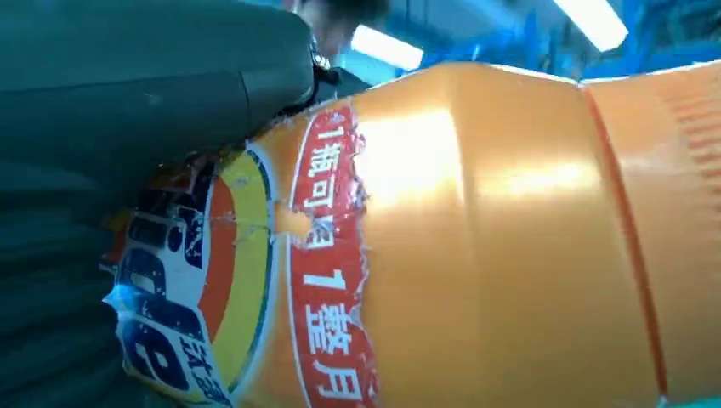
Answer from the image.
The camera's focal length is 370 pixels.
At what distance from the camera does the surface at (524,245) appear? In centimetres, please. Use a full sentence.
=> In camera coordinates, the surface at (524,245) has a depth of 7.2 cm.
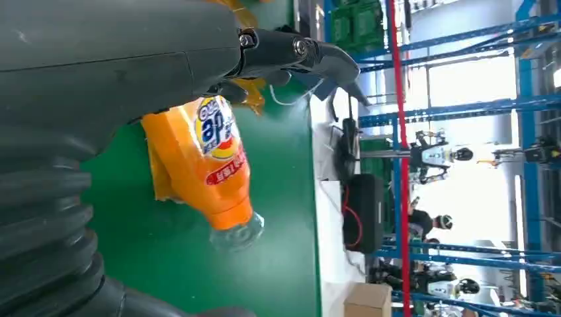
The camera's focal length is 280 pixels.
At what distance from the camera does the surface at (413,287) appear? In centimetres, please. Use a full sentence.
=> In camera coordinates, the surface at (413,287) has a depth of 340.5 cm.
